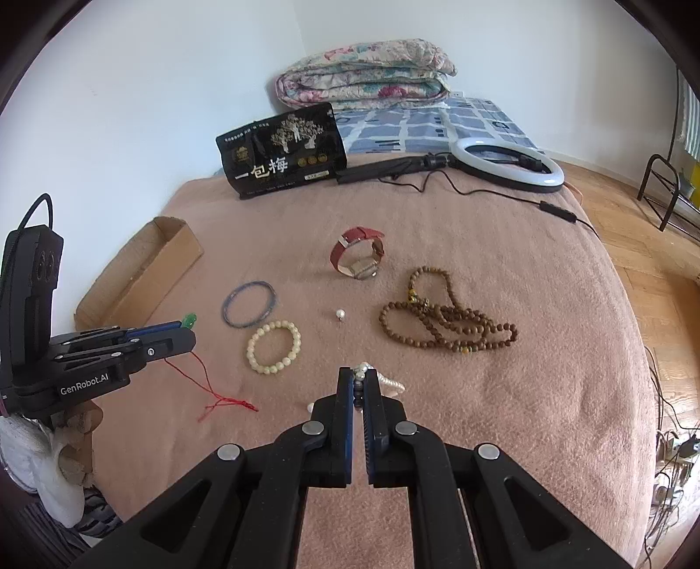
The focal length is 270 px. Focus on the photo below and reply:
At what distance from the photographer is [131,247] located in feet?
1.284

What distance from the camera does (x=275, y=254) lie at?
0.358 m

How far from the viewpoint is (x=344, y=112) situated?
924 millimetres

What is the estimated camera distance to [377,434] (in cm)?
7.5

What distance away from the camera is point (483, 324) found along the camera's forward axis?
223 mm

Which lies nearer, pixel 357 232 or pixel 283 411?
pixel 283 411

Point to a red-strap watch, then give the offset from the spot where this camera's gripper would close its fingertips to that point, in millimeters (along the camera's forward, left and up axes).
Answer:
[359,258], offset (194, -8, 91)

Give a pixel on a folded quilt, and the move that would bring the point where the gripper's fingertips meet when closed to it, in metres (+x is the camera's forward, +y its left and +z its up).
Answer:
[363, 83], offset (0.699, -0.047, 0.936)

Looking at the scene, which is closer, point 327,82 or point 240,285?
point 240,285

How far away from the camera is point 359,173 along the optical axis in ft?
1.435

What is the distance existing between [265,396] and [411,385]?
0.133m

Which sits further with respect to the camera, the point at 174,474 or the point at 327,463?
the point at 174,474

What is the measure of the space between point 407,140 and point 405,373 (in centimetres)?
61.7

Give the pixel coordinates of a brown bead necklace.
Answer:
(442, 322)

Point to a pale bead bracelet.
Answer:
(274, 347)

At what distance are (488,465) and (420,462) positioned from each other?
21 mm

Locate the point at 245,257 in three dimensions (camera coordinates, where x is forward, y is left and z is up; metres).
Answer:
(0.367, 0.156, 0.067)

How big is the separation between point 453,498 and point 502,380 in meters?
0.189

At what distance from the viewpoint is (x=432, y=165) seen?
43.7 centimetres

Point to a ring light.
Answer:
(508, 169)

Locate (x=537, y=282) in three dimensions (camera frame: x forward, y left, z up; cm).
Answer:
(25.5, -21.2, 2.5)

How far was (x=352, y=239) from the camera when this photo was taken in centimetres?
26.5
